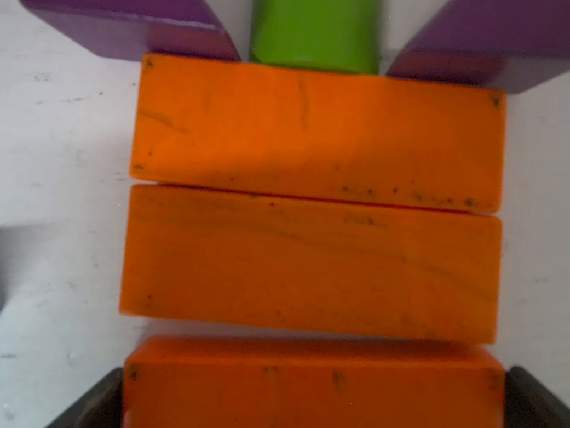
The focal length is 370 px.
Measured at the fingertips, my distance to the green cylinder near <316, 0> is ninety-one millimetres.
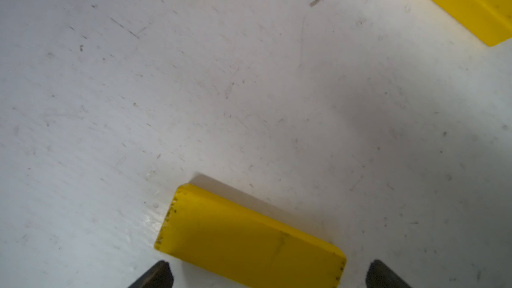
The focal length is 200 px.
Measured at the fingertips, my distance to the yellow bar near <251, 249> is fourteen millimetres.
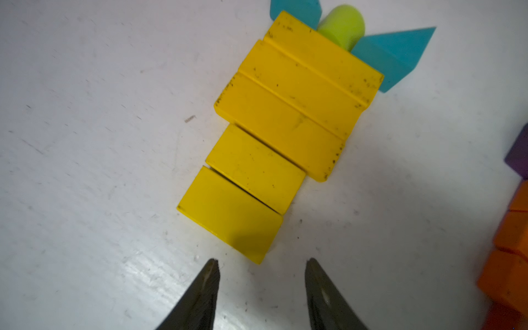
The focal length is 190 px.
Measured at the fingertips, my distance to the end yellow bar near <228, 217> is thirty-five millimetres.
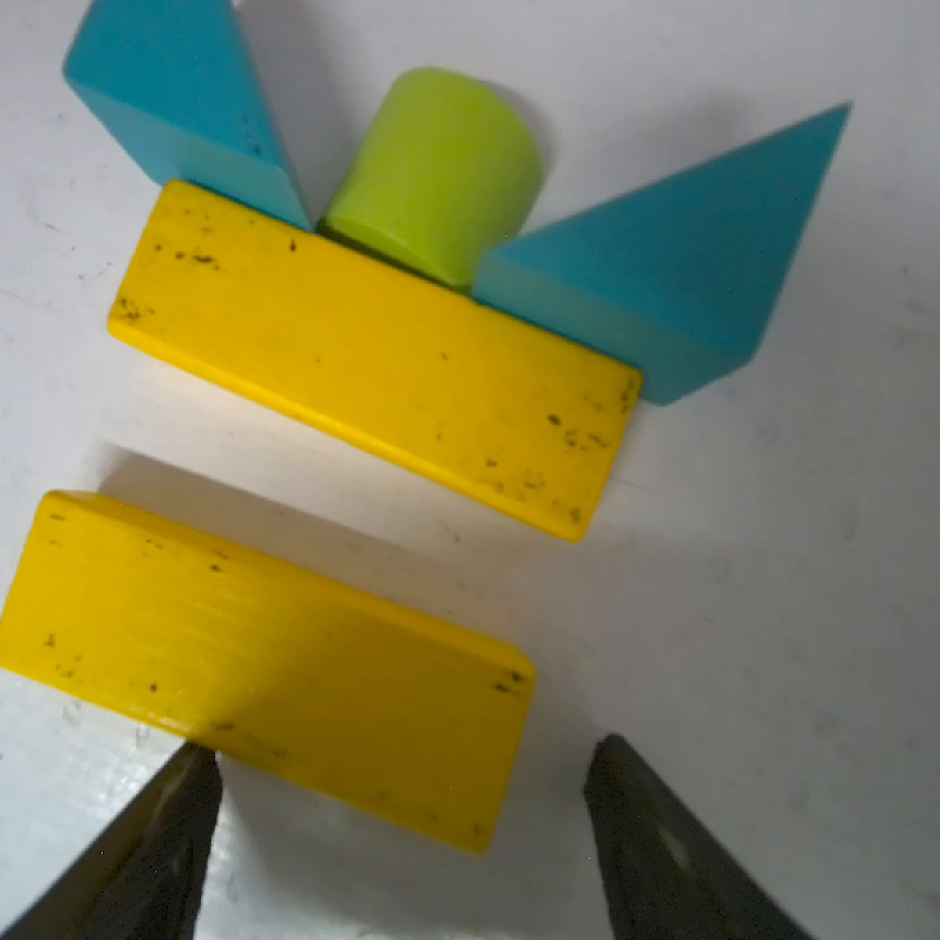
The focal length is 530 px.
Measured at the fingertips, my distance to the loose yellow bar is thirty-four millimetres.
